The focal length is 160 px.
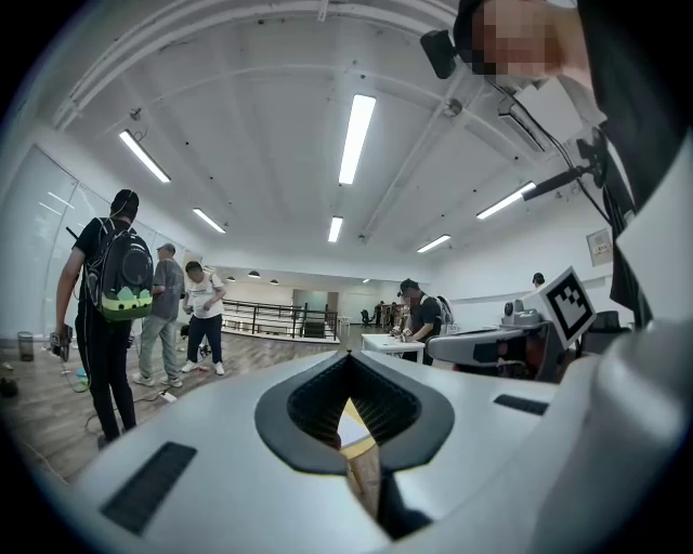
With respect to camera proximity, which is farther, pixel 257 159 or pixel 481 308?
pixel 481 308

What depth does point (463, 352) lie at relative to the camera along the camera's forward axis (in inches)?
5.36

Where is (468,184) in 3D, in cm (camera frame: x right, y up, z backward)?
(234.6, 174.2, -254.2)

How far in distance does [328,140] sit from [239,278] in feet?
19.713

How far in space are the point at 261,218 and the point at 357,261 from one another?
3.308 m

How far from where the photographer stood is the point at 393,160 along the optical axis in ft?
8.024

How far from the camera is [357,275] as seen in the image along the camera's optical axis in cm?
528.4

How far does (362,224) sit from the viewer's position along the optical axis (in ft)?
14.801

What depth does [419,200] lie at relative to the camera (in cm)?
327.2

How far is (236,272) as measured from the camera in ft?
19.496

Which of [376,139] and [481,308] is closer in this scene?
[376,139]

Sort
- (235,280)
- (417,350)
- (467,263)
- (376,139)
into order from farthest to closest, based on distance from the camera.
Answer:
(235,280) > (467,263) > (376,139) > (417,350)

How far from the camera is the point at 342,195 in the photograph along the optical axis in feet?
11.344

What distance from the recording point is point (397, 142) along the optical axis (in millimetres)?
2085

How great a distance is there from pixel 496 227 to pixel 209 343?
6648mm

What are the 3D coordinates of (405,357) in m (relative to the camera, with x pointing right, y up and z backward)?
(0.726, -1.071, -1.879)

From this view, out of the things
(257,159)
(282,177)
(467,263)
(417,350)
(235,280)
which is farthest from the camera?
(235,280)

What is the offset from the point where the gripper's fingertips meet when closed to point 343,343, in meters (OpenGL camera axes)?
(-0.137, -2.037, -4.521)

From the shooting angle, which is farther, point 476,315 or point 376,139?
point 476,315

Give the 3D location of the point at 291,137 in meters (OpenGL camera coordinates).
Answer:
(-0.919, 2.218, -2.144)

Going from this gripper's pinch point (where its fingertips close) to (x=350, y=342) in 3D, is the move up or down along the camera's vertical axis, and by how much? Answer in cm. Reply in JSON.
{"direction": "down", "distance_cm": 208.7}

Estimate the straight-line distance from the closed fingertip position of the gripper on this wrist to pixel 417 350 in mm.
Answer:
1914

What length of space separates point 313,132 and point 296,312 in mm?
4574

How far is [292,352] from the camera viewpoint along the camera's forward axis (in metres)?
3.392

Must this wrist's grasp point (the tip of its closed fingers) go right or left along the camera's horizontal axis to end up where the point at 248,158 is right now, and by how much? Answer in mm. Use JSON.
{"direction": "left", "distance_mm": 1908}

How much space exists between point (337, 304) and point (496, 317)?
5.058 m

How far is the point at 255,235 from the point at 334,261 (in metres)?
2.731
